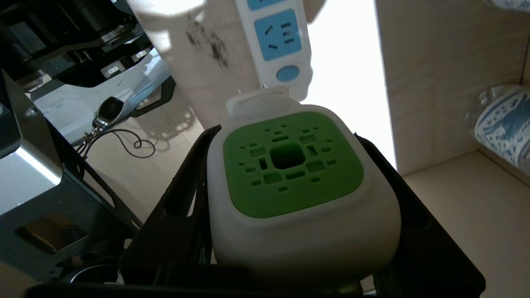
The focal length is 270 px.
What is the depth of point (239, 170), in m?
0.08
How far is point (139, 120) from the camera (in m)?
1.11
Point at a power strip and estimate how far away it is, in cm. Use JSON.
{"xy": [273, 18], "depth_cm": 21.7}
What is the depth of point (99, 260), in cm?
36.2
